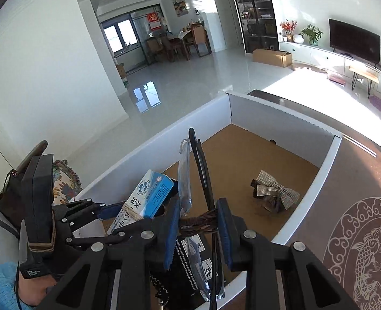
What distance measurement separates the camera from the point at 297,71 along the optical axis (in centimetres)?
190.0

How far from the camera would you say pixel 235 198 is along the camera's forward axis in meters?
0.311

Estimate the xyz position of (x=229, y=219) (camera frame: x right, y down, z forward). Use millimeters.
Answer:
(23, 37, 89)

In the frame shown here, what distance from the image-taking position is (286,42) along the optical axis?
2007mm

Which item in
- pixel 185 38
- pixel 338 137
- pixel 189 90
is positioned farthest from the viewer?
pixel 185 38

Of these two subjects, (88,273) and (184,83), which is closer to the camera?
(88,273)

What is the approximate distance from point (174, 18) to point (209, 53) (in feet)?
5.955

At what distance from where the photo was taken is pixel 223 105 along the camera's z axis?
434mm

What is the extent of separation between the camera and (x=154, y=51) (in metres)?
4.266

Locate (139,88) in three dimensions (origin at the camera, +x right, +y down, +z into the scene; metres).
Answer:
(-1.011, -1.309, 2.995)

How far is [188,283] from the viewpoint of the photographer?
0.601 ft

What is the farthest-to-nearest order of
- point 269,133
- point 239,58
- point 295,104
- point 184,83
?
point 239,58
point 184,83
point 295,104
point 269,133

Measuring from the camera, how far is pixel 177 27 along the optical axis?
3.953 meters

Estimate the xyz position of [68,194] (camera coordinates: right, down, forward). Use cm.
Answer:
(-64.3, 19.7, 67.5)

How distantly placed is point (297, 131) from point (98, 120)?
79.46 inches

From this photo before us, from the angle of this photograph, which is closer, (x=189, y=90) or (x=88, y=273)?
(x=88, y=273)

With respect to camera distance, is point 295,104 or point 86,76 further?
point 86,76

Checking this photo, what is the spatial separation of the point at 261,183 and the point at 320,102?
1.733 metres

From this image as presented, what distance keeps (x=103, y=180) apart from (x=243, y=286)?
0.316 m

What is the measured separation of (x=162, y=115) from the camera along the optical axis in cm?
190.8

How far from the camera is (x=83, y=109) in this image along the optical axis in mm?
1575

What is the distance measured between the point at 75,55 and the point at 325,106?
8.751 feet

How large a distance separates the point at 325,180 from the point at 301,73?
2.450 meters
